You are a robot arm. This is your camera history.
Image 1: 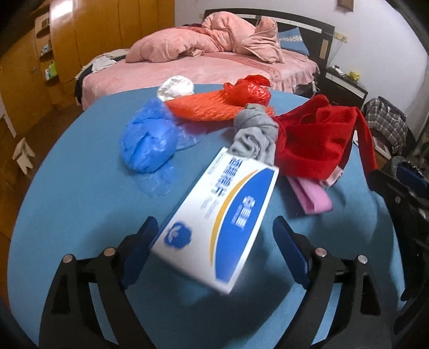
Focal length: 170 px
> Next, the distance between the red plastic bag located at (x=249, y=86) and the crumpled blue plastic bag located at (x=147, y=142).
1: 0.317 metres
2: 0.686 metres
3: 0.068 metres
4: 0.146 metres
4: 0.146 metres
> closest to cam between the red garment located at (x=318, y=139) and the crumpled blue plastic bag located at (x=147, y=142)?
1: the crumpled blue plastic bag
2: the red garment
2: the red garment
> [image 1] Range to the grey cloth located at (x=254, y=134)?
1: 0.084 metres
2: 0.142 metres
2: 0.142 metres
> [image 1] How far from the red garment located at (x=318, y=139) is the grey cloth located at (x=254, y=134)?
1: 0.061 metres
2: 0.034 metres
1: 0.061 metres
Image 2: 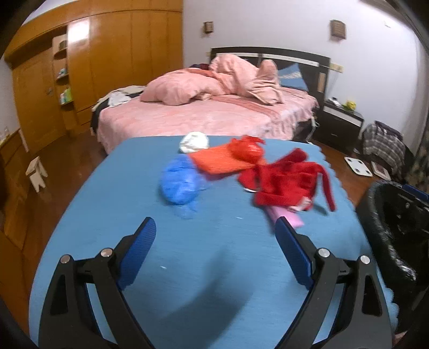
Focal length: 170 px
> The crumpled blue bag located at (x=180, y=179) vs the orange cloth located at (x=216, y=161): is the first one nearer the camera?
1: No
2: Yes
2: Yes
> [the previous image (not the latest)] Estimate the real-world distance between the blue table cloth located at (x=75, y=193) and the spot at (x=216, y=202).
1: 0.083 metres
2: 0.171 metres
2: 0.171 metres
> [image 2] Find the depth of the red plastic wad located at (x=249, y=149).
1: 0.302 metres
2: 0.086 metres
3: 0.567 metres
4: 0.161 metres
1: 0.302 metres
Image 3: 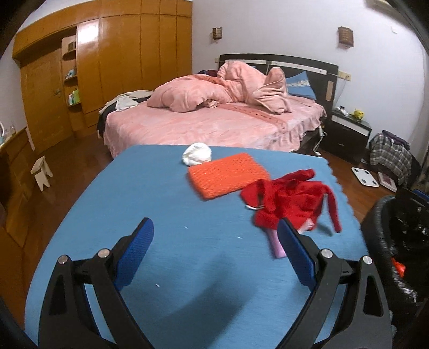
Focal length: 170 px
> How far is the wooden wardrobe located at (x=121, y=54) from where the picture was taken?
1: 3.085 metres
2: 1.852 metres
2: 1.852 metres
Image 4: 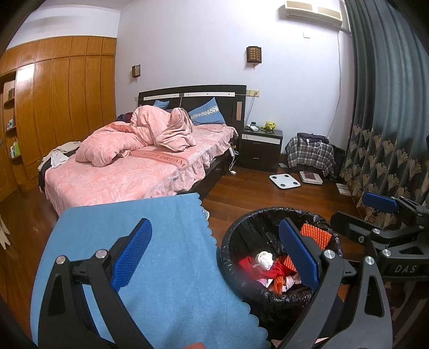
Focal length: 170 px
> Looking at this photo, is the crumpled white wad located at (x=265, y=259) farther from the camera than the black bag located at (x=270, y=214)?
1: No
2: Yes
1: No
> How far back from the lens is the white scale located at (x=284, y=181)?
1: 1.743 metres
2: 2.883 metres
1: 1.743 metres
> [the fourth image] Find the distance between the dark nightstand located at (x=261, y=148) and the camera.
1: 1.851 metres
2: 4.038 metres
1: 1.851 metres
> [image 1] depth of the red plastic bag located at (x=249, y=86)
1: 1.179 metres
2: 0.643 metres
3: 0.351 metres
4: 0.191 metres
4: 0.191 metres
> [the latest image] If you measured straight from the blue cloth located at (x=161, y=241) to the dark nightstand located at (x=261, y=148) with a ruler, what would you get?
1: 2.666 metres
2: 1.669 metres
2: 1.669 metres
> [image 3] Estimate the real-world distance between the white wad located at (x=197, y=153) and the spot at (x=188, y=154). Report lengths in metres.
0.021 metres
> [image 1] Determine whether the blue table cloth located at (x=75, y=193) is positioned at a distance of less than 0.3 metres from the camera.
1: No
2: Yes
2: Yes
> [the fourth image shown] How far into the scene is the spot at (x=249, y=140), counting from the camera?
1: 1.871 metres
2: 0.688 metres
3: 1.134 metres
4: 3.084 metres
1: 1.871 metres
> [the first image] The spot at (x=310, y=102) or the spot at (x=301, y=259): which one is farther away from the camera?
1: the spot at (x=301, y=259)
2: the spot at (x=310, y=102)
2: the spot at (x=310, y=102)
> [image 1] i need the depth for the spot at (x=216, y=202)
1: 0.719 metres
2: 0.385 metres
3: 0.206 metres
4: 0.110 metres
4: 0.110 metres
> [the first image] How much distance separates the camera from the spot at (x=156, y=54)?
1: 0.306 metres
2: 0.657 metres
2: 0.657 metres
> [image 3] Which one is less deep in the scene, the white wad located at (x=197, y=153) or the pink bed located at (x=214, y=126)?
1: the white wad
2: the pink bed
1: the white wad
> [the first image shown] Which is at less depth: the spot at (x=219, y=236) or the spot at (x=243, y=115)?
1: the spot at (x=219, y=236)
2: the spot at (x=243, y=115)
1: the spot at (x=219, y=236)
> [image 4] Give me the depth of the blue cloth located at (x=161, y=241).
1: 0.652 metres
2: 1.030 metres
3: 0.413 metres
3: 0.413 metres
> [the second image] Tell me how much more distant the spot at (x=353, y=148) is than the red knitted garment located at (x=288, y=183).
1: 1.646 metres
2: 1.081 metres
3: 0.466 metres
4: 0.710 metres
2: 1.081 metres
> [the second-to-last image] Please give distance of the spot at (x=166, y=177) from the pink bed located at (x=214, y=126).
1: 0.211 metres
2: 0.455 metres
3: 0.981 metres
2: 0.455 metres
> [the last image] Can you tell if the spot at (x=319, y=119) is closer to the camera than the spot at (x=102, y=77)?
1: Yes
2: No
1: Yes
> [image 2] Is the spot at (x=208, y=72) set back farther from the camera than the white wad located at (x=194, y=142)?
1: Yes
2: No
1: Yes
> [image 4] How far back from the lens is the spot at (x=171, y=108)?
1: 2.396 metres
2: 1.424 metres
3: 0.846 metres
1: 2.396 metres
